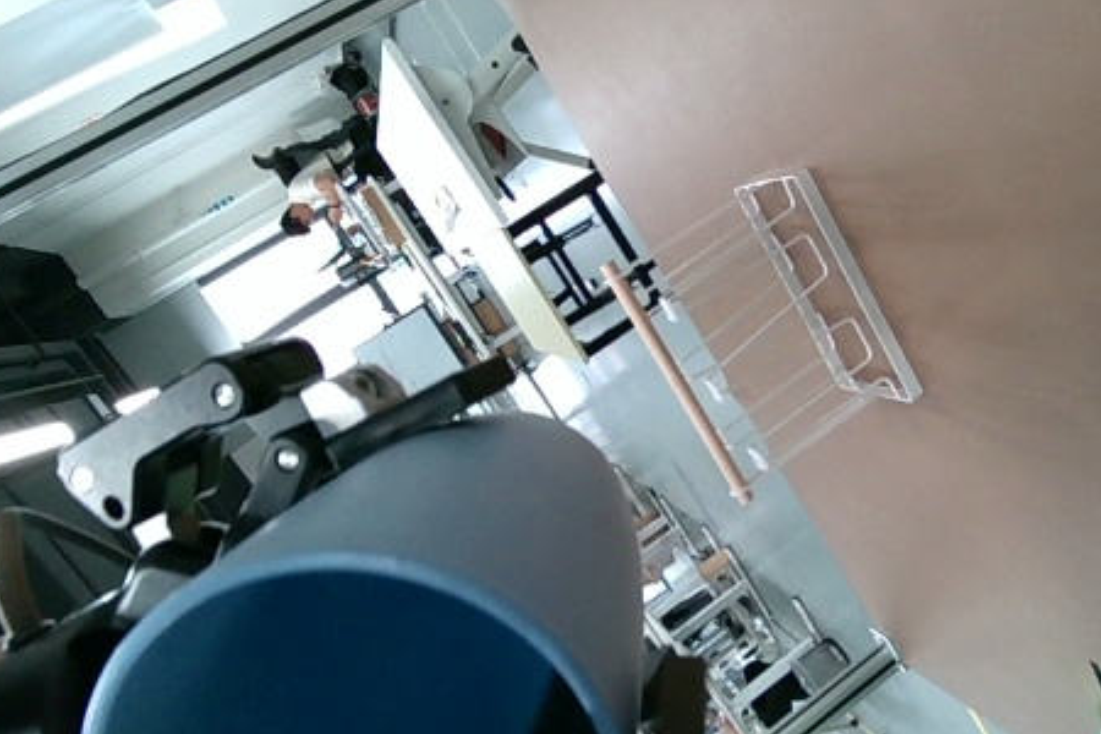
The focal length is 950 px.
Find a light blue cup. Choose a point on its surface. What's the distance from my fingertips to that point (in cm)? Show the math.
Where the fingertips would meet: at (633, 713), depth ~ 16.4 cm
Light blue cup: at (382, 639), depth ~ 19.8 cm
Ahead = object depth - fingertip depth = 19.8 - 16.4 = 3.4 cm
Right of the fingertips ~ -5.5 cm
Down from the fingertips ~ -0.3 cm
Distance = sqrt(ahead**2 + right**2 + down**2) = sqrt(3.4**2 + (-5.5)**2 + (-0.3)**2) = 6.5 cm
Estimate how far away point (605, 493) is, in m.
0.187
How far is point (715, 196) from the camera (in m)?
0.996
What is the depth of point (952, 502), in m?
0.935
